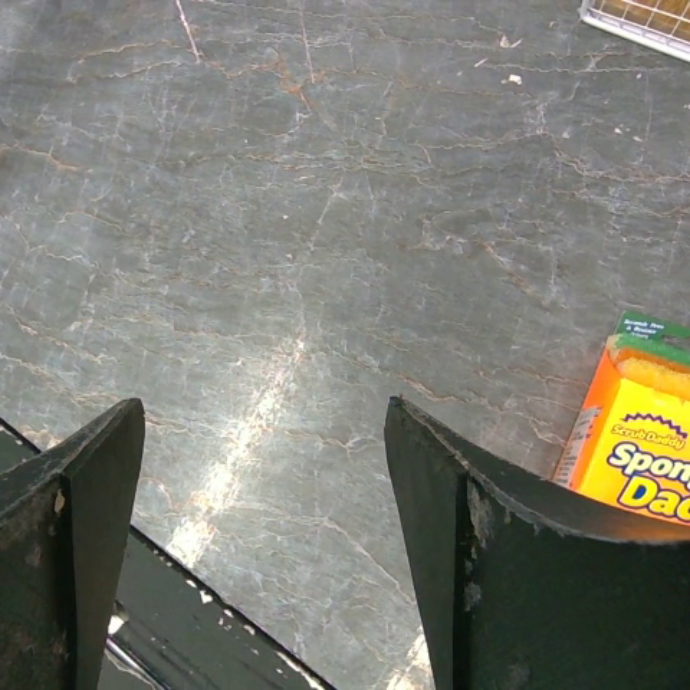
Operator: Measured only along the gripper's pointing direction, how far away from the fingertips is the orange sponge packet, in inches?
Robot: Roughly 0.9 inches.
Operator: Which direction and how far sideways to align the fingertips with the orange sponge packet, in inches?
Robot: Right 6.0 inches.
